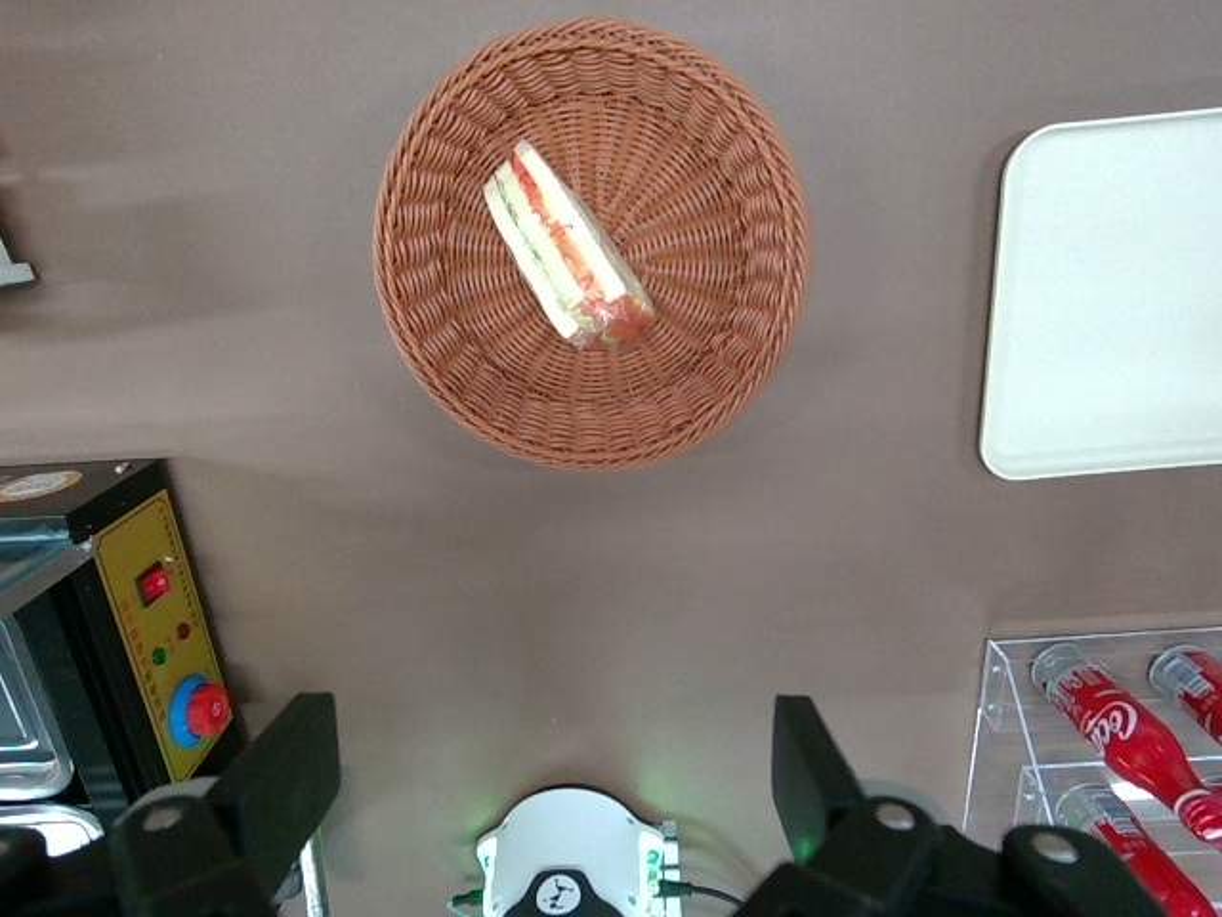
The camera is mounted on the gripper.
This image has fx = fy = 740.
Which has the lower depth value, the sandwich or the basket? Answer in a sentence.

Of the sandwich and the basket, the one in front from the camera's view is the sandwich.

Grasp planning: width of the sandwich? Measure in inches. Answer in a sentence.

The sandwich has a width of 2.2 inches.

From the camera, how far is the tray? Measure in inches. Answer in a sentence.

The tray is at a depth of 21.7 inches.

